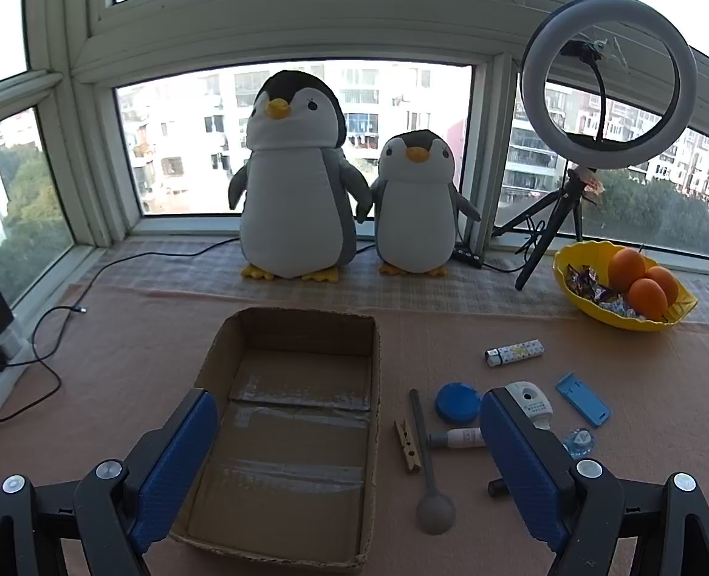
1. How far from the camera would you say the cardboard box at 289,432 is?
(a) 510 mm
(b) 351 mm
(b) 351 mm
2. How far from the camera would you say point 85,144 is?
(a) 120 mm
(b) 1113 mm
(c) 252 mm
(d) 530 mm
(d) 530 mm
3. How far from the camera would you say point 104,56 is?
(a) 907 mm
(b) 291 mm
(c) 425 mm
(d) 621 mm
(c) 425 mm
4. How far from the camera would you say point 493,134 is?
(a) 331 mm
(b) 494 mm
(b) 494 mm
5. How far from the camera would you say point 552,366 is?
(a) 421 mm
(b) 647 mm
(a) 421 mm
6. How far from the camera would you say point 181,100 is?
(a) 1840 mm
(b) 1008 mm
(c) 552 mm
(c) 552 mm
